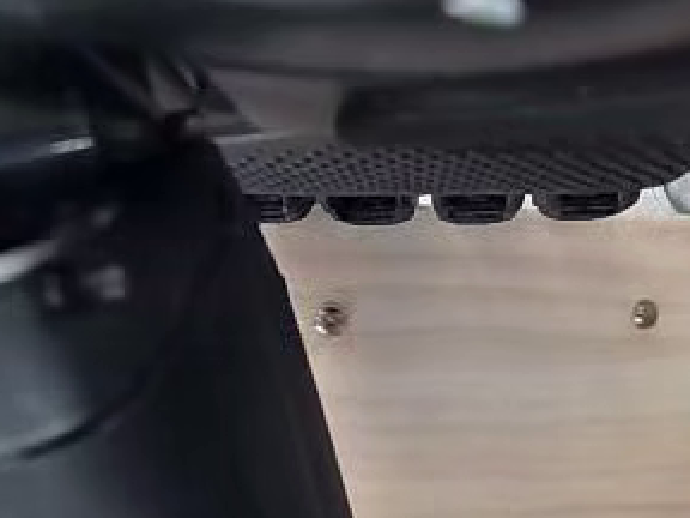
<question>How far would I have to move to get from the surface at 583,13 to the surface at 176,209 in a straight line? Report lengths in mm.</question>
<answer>32 millimetres.</answer>
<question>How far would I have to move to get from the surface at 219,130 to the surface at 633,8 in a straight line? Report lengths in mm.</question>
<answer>34 millimetres.</answer>
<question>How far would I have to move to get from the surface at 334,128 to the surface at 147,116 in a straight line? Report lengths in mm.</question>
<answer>15 millimetres.</answer>
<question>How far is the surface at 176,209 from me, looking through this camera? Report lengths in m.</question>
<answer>0.058 metres.</answer>
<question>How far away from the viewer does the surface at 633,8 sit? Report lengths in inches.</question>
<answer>2.0 inches.</answer>
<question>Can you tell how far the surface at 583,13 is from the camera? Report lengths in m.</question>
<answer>0.051 metres.</answer>
